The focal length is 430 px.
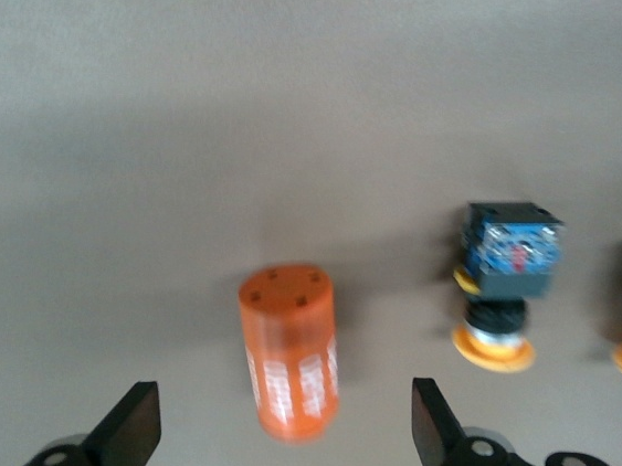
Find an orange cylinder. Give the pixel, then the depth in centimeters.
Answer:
(290, 353), 19.6 centimeters

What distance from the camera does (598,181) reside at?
0.663 feet

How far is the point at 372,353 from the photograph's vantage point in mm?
244

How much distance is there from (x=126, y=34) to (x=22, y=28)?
42 millimetres

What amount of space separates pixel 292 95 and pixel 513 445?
256 millimetres

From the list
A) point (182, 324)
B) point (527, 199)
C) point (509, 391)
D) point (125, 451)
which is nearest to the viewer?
point (125, 451)

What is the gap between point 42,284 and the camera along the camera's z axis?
22.3 cm

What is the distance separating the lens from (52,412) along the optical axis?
26.1 centimetres

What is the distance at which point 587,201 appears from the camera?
0.207m

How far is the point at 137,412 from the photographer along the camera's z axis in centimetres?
13.3

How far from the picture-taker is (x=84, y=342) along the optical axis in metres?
0.239

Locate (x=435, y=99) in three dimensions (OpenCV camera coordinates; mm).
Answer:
(55, -58, 186)

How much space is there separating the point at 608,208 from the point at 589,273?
0.121 feet

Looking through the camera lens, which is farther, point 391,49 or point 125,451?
point 391,49

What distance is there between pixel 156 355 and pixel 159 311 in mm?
30

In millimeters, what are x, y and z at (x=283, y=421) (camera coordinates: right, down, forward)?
(-14, 93, 212)

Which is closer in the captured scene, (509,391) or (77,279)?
(77,279)

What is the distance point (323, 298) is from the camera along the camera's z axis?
7.78 inches
